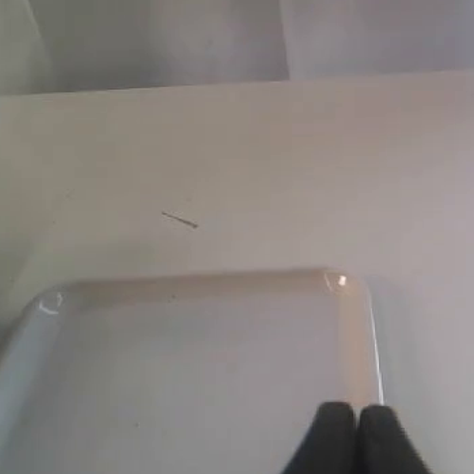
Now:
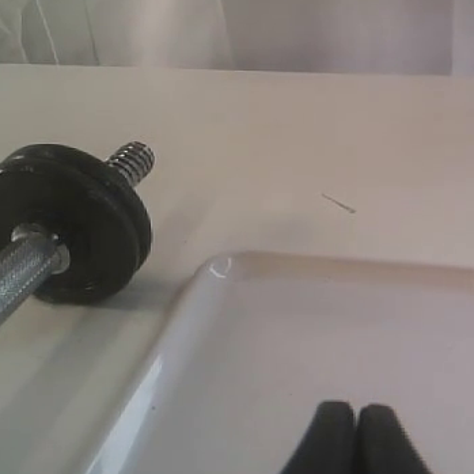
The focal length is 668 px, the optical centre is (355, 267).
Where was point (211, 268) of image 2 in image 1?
[40, 305]
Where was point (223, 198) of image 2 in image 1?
[53, 228]
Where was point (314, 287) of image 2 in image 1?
[157, 309]
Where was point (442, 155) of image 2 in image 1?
[282, 159]
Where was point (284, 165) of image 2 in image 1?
[119, 185]
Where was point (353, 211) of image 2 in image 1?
[195, 225]
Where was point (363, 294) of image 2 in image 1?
[208, 309]
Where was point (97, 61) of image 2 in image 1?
out of view
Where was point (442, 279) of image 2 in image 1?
[288, 282]
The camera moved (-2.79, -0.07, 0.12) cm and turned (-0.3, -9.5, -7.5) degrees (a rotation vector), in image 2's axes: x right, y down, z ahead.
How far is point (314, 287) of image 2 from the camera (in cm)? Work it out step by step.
Same point in image 1: (157, 309)
Lens distortion: small
Corrected for the turn = (157, 309) rotated by (0.3, 9.5, 7.5) degrees = (269, 286)
Shift in x = 269 - 314 = -45 px
Pixels from centre = 269 - 355 = -86 px
Depth = (focal length * move right - pixels from centre * move ahead) / shift = (668 * (-2.79) - (-86) * 0.12) / (-45) = (-1863.72 - (-10.32)) / (-45) = -1853.4 / (-45) = 41.2 cm
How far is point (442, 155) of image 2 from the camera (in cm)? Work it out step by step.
Same point in image 1: (282, 159)
Lens distortion: small
Corrected for the turn = (282, 159) rotated by (0.3, 9.5, 7.5) degrees = (408, 154)
Shift in x = 408 - 442 = -34 px
Pixels from centre = 408 - 355 = 53 px
Depth = (focal length * move right - pixels from centre * move ahead) / shift = (668 * (-2.79) - 53 * 0.12) / (-34) = (-1863.72 - 6.36) / (-34) = -1870.08 / (-34) = 55.0 cm
